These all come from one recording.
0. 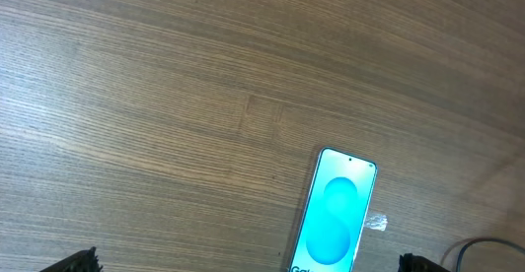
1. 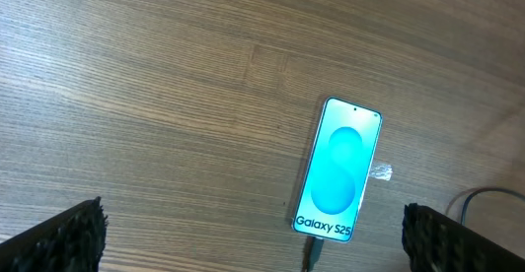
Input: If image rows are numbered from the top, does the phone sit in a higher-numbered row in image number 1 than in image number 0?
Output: No
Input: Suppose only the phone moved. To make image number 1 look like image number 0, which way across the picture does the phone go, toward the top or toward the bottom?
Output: Toward the bottom
